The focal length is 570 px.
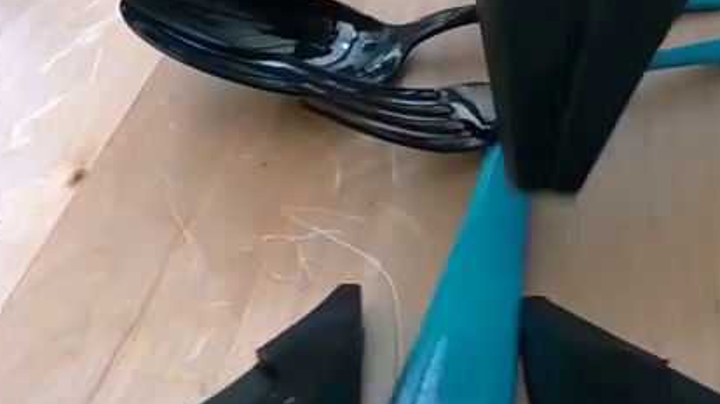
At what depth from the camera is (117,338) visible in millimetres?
101

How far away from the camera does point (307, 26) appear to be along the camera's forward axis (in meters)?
0.13

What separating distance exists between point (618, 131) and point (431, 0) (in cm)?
5.8

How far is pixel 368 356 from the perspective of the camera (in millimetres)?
95

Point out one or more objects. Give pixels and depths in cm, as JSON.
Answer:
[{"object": "blue handle", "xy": [457, 352], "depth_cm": 8.8}]

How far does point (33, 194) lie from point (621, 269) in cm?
11.6

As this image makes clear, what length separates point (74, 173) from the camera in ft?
0.40

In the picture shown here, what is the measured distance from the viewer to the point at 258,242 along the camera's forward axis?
0.11 metres

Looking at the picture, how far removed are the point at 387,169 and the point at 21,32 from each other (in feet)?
0.32

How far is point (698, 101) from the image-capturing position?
4.67 inches

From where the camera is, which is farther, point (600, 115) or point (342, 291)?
point (342, 291)

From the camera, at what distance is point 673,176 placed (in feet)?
0.36

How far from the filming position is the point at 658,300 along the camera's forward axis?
96mm

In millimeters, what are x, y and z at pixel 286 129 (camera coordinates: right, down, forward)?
(-15, -15, 123)

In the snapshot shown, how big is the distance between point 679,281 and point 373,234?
0.06m

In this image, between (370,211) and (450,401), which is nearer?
(450,401)

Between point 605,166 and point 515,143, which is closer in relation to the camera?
point 515,143

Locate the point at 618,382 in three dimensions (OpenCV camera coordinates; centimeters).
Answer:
(3.2, 2.3, 6.8)
